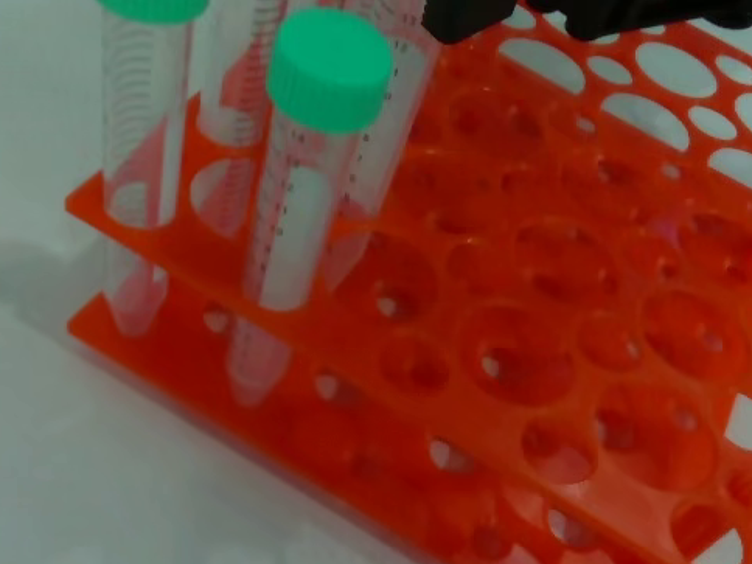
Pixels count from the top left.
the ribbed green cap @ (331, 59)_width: 17 millimeters
